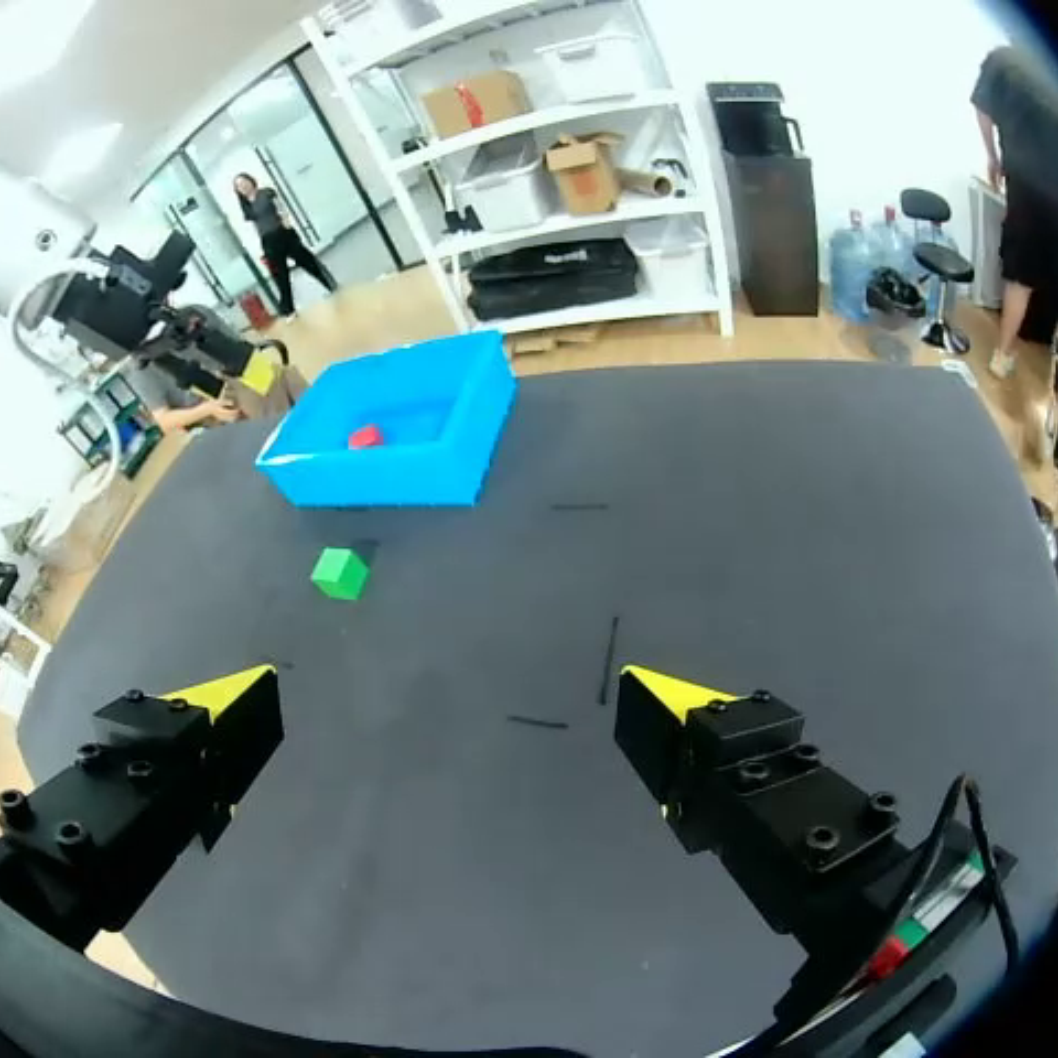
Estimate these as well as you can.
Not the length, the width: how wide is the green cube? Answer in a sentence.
The real width of the green cube is roughly 1.7 inches.
